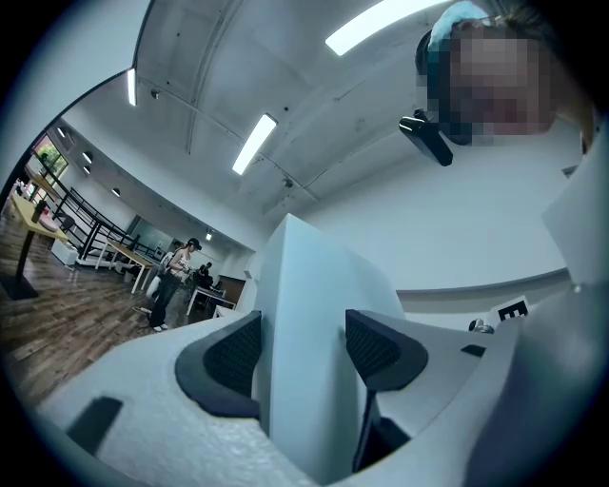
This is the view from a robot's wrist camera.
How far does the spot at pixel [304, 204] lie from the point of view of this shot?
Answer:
That's 2.946 metres.
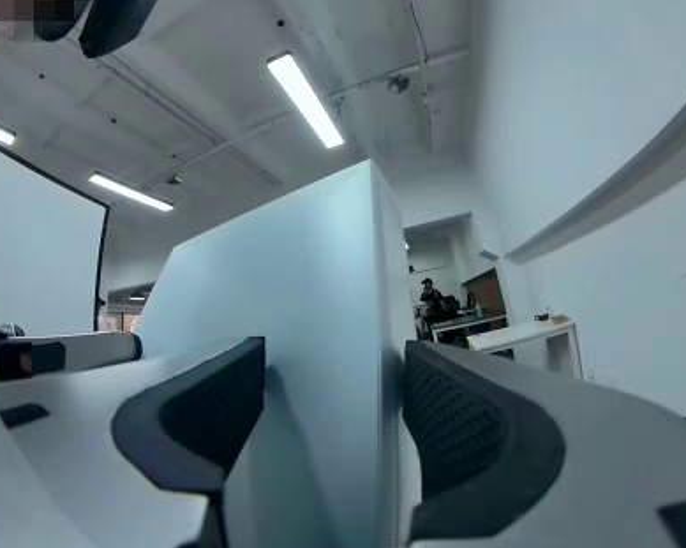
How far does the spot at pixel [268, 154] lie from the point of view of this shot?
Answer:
That's 3.318 metres.
